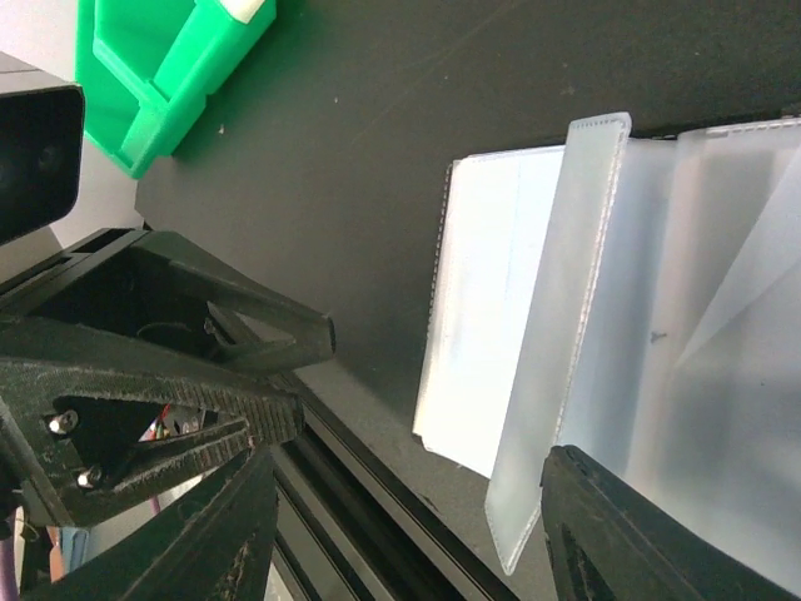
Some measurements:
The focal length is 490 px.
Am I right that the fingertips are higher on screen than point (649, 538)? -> yes
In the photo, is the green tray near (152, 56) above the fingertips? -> yes
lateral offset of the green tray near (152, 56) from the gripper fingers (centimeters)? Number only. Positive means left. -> +17.8
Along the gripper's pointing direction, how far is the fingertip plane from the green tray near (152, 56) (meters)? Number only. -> 0.304
